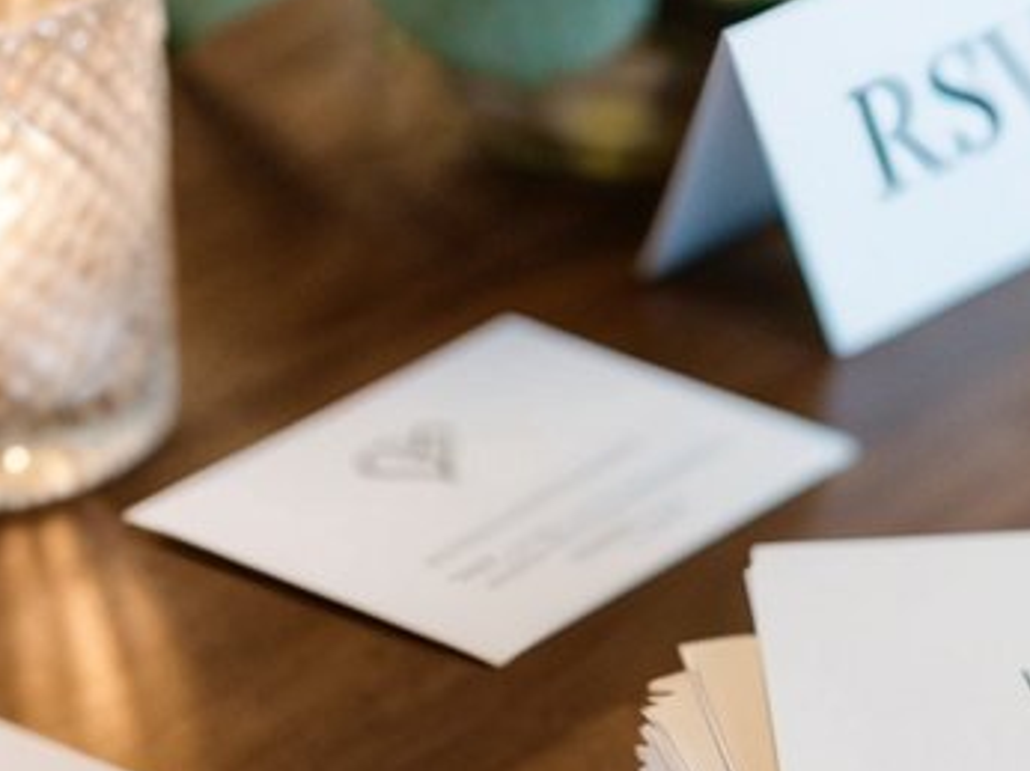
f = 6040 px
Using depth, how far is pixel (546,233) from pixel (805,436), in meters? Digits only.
0.074
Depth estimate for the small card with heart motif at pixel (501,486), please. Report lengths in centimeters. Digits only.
78.6
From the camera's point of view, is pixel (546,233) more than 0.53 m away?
Yep.
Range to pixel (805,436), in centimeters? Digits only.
79.8
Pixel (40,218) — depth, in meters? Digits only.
0.765
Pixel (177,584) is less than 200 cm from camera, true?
Yep.
